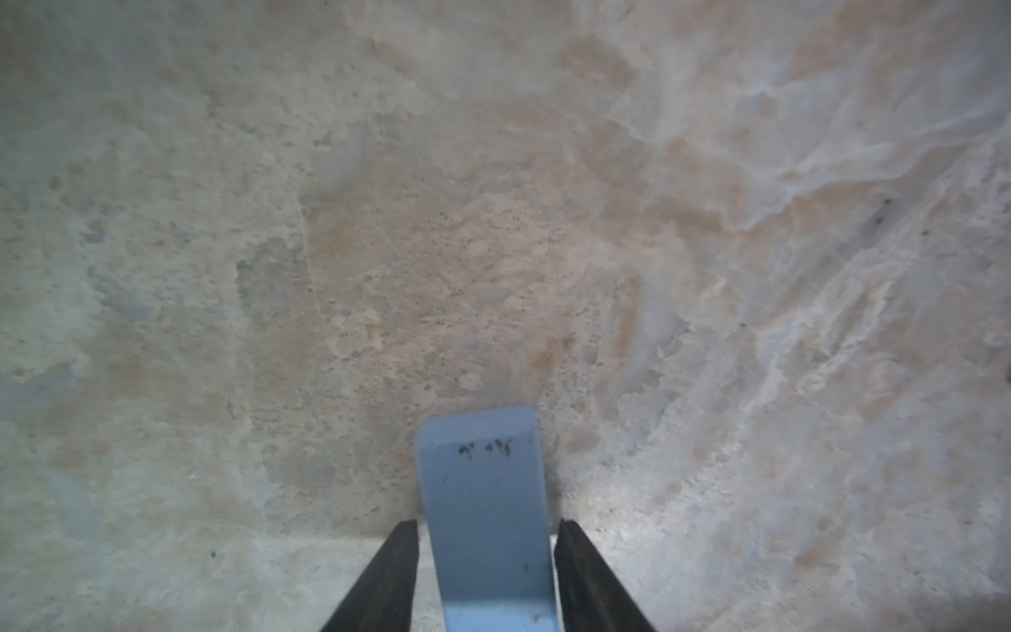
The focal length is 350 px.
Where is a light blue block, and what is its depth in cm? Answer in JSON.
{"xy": [479, 457], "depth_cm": 8.0}
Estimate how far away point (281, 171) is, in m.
0.08
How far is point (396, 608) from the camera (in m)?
0.07
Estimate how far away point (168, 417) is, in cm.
9.3
